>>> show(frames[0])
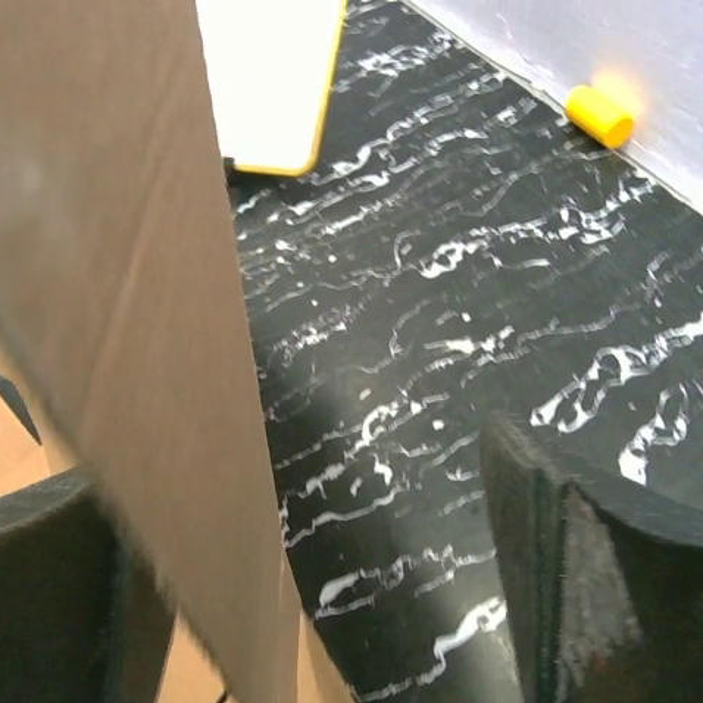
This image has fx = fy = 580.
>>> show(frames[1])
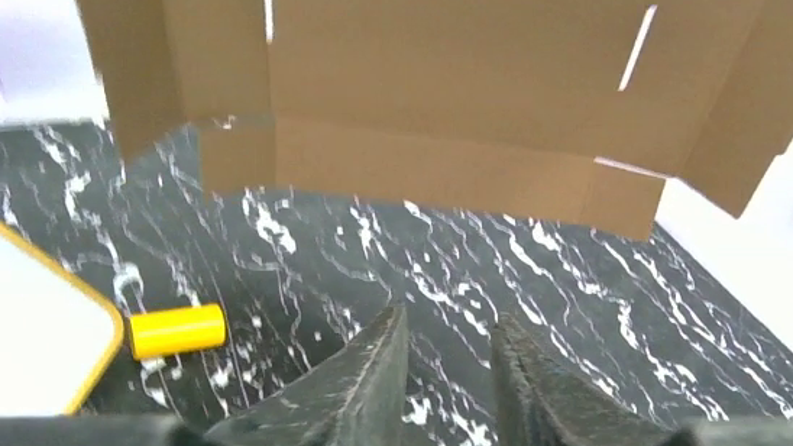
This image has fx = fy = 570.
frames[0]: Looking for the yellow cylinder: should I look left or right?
Right.
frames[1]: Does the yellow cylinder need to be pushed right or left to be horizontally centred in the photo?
Right.
